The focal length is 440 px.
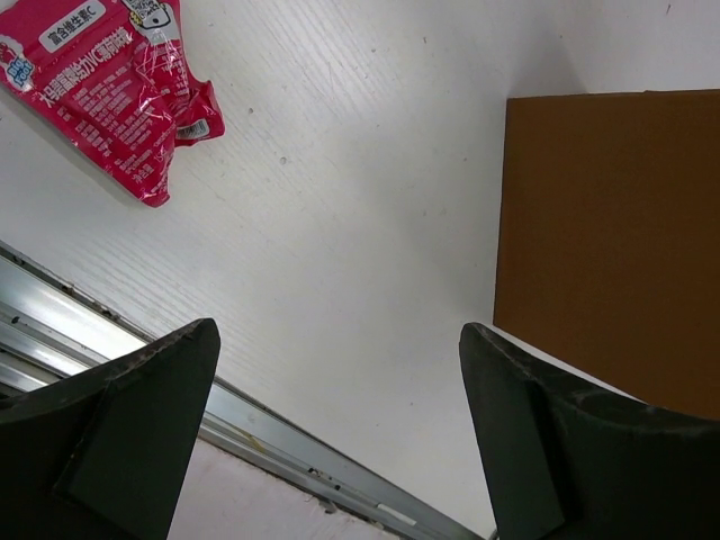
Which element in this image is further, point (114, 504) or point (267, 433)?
point (267, 433)

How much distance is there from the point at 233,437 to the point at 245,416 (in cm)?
1.7

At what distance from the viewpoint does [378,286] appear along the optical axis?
0.344m

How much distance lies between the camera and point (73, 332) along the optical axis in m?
0.244

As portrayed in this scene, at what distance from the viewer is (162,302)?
262 mm

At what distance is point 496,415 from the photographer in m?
0.109

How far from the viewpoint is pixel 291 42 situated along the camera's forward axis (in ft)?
0.842

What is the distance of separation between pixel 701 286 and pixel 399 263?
0.196 meters

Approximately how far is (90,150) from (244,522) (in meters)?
0.287

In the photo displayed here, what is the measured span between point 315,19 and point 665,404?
0.344 m

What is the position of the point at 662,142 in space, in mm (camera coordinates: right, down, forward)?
(194, -83, 273)

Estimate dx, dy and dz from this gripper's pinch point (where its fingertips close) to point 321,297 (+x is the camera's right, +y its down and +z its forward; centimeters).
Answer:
(-1.6, 0.0, 17.0)

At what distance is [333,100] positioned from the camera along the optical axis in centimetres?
28.1

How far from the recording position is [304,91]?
0.884 ft

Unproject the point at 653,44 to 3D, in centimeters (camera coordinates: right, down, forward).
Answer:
(30.0, -22.9, 43.5)

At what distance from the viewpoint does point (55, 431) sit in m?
0.070

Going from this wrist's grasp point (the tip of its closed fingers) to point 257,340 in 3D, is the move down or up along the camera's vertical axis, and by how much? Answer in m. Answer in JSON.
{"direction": "down", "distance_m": 0.029}

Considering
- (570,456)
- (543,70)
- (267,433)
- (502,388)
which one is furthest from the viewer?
(543,70)

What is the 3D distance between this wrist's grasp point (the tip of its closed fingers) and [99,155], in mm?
152

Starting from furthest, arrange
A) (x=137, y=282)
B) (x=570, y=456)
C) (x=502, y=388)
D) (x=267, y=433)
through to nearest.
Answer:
1. (x=267, y=433)
2. (x=137, y=282)
3. (x=502, y=388)
4. (x=570, y=456)

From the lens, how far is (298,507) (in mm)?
364

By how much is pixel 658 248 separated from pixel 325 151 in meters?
0.228

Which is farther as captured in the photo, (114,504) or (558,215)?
(558,215)

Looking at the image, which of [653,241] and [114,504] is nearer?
[114,504]

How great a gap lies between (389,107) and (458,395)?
0.925 ft

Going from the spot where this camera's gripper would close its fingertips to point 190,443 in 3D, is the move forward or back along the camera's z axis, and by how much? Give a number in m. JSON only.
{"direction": "back", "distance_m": 0.022}

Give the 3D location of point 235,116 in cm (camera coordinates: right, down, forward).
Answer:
(-6.7, -9.1, 25.3)
